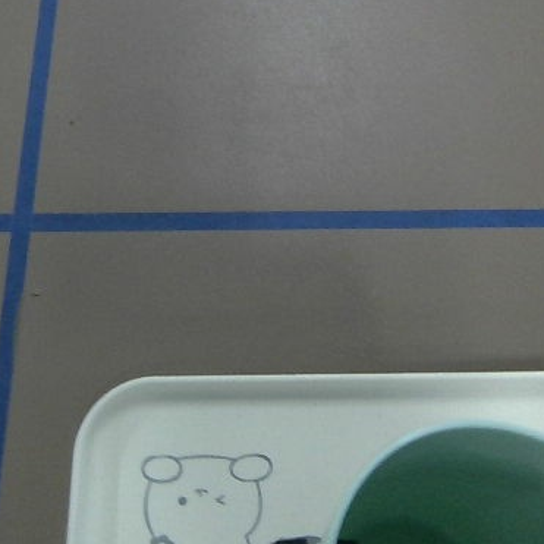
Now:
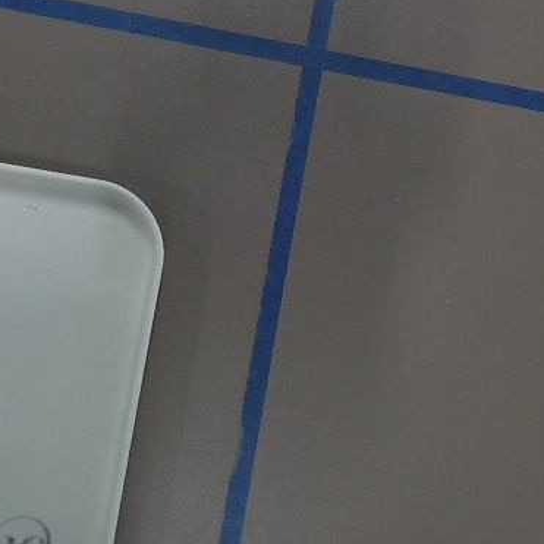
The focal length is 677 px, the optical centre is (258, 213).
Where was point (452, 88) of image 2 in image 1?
out of view
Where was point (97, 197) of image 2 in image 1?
out of view
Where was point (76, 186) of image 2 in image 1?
out of view
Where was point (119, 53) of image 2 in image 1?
out of view
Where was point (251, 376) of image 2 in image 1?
out of view
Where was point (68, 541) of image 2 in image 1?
out of view
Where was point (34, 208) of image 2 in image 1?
out of view
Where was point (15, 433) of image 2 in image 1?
out of view
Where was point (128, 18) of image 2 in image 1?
out of view
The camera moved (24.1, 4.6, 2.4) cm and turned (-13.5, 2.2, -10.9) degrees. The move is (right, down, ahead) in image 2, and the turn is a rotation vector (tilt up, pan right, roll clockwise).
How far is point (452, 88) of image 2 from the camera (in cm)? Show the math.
Same point in image 1: out of view, so can't triangulate
Estimated depth ≈ 34.2 cm
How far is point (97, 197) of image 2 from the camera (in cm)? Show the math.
Same point in image 1: out of view, so can't triangulate
Estimated depth ≈ 32.2 cm
